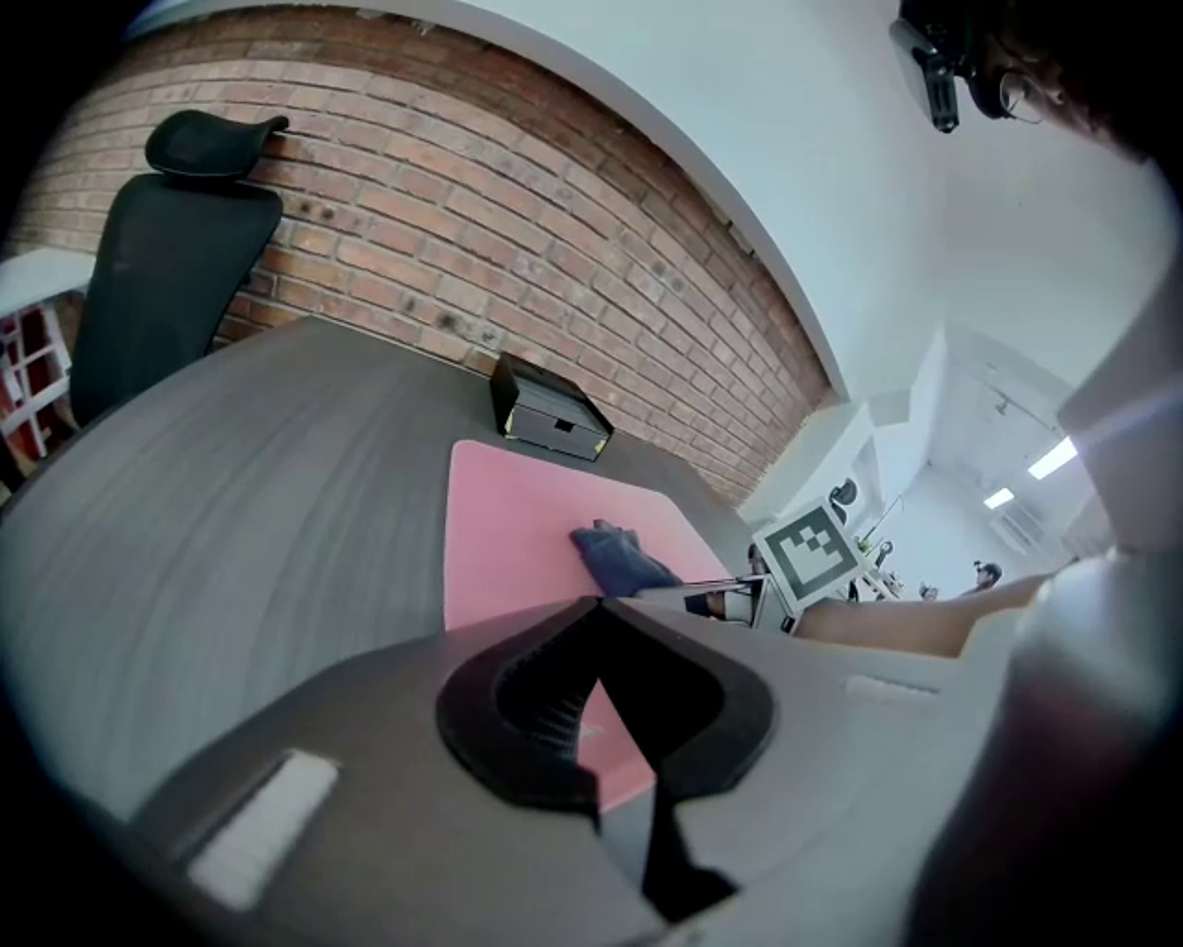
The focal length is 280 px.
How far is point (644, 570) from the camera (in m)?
0.261
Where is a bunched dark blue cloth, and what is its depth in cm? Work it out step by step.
Location: (620, 553)
Endpoints: (599, 585), (640, 545)
Apparent size = √((640 − 599)² + (585 − 545)²) = 57 px
True size ≈ 5.9 cm
Distance from the camera = focal length × true size / apparent size = 280 × 5.9 / 57 = 29.0 cm
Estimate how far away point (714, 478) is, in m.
1.178
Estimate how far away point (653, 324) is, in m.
0.692
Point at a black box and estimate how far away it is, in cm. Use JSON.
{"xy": [549, 409], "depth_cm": 46.9}
